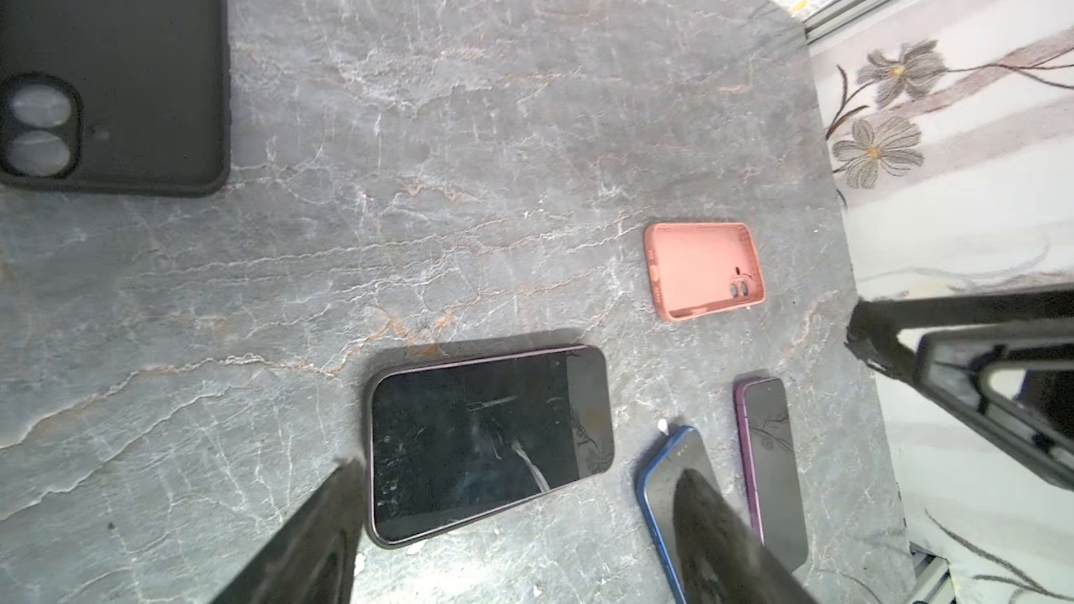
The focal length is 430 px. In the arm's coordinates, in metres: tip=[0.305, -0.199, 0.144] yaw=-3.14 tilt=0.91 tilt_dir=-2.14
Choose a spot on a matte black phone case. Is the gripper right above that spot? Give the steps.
Matte black phone case: pixel (103, 16)
Where the gripper would land: (349, 424)
Offset right in the image ≈ -0.114 m
Offset up in the image ≈ 0.156 m
Image right, in the arm's axes = (cos(yaw), sin(yaw)) = (cos(-3.14), sin(-3.14)) = (-1.000, -0.002)
Image up, in the arm's axes = (-sin(yaw), cos(yaw)) = (0.002, -1.000)
Move = offset right * image right + offset up * image up = -0.114 * (-1.000, -0.002) + 0.156 * (0.002, -1.000) = (0.114, -0.156) m
New position = tip + move = (0.305, -0.199) + (0.114, -0.156) = (0.419, -0.355) m
Length of the move = sqrt(0.114^2 + (-0.156)^2) = 0.193 m
Lined up (within 0.02 m)? 0.193 >= 0.02, so no
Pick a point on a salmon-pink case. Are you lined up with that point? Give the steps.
Salmon-pink case: pixel (703, 258)
Where the gripper would land: (349, 424)
Offset right in the image ≈ 0.290 m
Offset up in the image ≈ 0.109 m
Image right, in the arm's axes = (cos(yaw), sin(yaw)) = (cos(-3.14), sin(-3.14)) = (-1.000, -0.002)
Image up, in the arm's axes = (-sin(yaw), cos(yaw)) = (0.002, -1.000)
Move = offset right * image right + offset up * image up = 0.290 * (-1.000, -0.002) + 0.109 * (0.002, -1.000) = (-0.290, -0.110) m
New position = tip + move = (0.305, -0.199) + (-0.290, -0.110) = (0.015, -0.309) m
Length of the move = sqrt((-0.290)^2 + (-0.110)^2) = 0.310 m
Lined up (within 0.02 m)? 0.310 >= 0.02, so no
